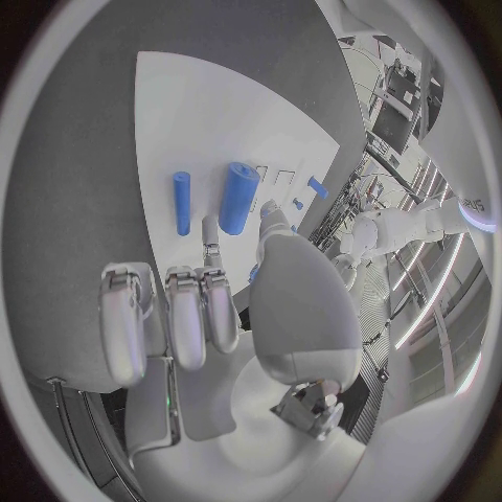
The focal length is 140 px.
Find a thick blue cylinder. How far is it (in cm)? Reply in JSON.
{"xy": [241, 183], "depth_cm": 12.5}
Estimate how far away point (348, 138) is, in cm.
27.9
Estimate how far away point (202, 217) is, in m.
0.15
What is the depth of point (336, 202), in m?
0.61
